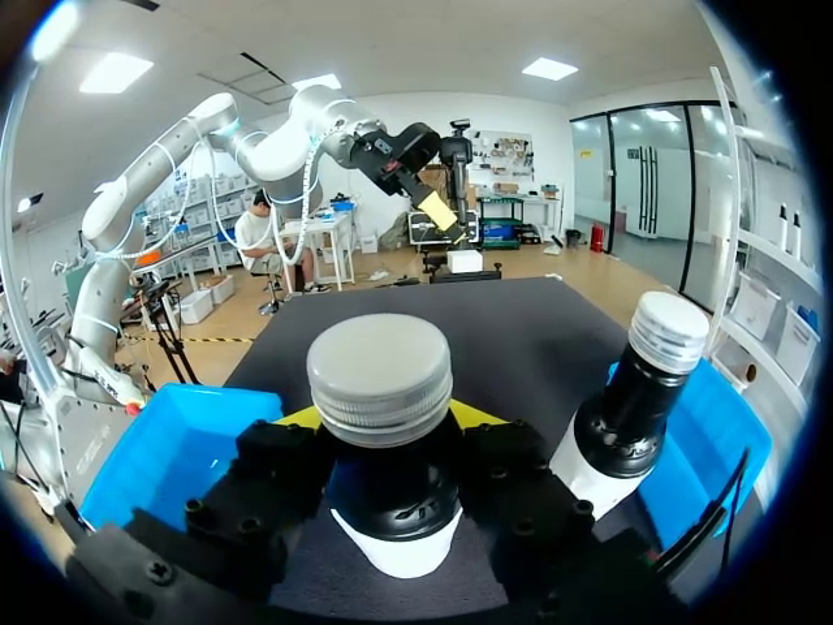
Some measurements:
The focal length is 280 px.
If the robot was trying to centre the bottle located at <608, 449>, did its aim overshoot to the left?

yes

When the cap located at <378, 367> is spotted after the bottle located at <608, 449> during a straight side-to-side glance across the photo, toward which side, left or right, is the glance moving?

left

